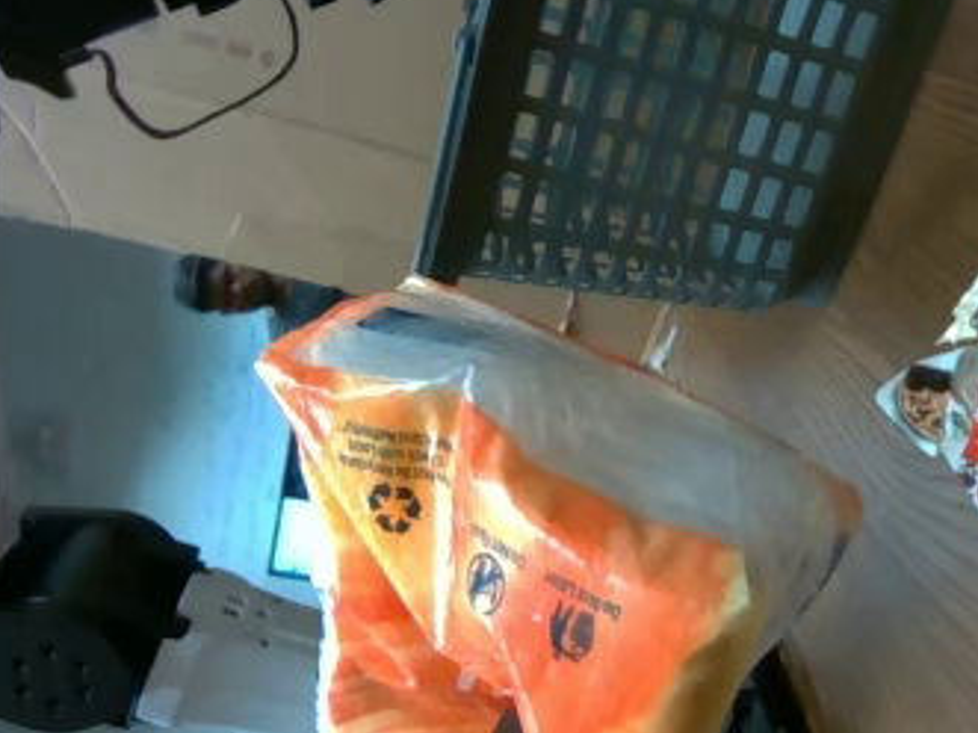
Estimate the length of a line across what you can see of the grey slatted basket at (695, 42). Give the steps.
Real span ≈ 28.1 cm
Opposite edges: (460, 57), (910, 99)
Span in pixels = √((910 − 460)² + (99 − 57)²) = 452 px
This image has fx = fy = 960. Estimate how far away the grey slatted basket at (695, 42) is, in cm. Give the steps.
Distance from the camera = focal length × real span ÷ span in pixels = 960 × 28.1 ÷ 452 = 59.7 cm
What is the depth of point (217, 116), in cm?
86.2
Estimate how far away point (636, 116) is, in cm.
57.2
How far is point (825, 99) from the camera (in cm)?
59.2
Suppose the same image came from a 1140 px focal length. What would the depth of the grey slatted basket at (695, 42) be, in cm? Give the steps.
Distance from the camera = focal length × real span ÷ span in pixels = 1140 × 28.1 ÷ 452 = 70.9 cm
